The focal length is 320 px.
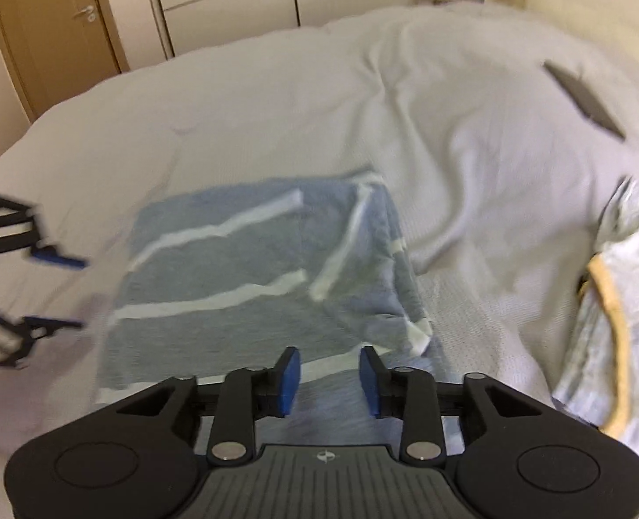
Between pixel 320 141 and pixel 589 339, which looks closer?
pixel 589 339

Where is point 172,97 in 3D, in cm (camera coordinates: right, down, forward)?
(-25.4, -28.5, 48.4)

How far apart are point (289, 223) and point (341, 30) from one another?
595 mm

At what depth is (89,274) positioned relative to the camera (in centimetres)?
25.8

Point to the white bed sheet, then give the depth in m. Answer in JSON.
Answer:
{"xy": [286, 114], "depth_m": 0.376}

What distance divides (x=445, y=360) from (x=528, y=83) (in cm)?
33.1

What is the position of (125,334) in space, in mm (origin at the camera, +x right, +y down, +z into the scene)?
(-145, 53, 211)

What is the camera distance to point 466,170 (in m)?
0.27

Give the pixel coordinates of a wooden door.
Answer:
[58,40]

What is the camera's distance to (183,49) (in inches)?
59.57

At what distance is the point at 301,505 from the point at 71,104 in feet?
3.39

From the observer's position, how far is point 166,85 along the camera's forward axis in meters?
0.53

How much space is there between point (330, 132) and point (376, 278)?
0.20 m

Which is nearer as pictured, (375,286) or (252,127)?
(375,286)

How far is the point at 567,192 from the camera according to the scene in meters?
0.23

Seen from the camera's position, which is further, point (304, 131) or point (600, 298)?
point (304, 131)

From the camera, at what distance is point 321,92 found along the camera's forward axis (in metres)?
0.40

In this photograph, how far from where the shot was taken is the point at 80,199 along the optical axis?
0.34m

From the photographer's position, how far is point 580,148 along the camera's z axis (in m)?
0.24
